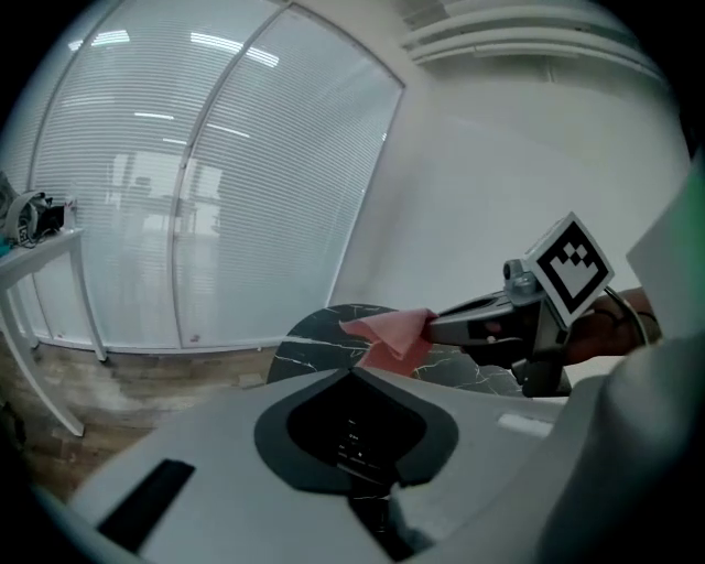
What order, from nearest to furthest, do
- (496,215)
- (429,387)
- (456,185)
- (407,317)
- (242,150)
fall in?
(429,387), (407,317), (242,150), (496,215), (456,185)

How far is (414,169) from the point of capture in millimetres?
1122

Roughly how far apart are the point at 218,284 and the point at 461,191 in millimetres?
1597

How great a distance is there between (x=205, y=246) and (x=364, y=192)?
3.518 ft

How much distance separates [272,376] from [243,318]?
0.940m

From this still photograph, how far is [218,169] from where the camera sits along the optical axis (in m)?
0.582

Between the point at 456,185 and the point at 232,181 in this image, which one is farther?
the point at 456,185

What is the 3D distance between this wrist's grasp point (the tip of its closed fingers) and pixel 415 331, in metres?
0.085

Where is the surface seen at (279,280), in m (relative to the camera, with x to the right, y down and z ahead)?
(-0.469, -0.015, 1.033)

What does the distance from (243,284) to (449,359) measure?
1.078 meters

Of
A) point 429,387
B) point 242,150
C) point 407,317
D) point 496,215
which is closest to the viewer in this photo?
point 429,387

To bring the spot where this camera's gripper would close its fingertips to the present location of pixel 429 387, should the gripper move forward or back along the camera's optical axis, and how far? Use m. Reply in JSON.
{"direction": "back", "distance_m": 0.037}

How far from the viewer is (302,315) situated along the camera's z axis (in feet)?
4.156

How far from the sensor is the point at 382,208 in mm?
1230

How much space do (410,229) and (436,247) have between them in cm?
24.6

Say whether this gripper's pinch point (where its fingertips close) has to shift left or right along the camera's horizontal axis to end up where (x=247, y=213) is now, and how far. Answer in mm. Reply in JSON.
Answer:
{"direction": "left", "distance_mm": 559}

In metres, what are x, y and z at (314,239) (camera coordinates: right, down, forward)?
(-0.244, -0.286, 1.071)

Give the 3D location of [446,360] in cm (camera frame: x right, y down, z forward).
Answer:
(29.2, 24.0, 44.1)

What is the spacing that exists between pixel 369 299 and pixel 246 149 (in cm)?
131.6

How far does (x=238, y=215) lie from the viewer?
0.738 metres

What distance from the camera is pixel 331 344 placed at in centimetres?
37.3

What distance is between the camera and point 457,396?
0.198ft

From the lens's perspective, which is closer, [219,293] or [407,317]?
[407,317]

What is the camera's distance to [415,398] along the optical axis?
64 millimetres

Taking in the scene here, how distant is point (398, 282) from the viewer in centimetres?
121.8

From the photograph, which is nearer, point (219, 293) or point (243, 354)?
point (219, 293)

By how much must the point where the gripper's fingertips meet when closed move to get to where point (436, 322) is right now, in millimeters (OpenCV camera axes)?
(81, -12, 49)
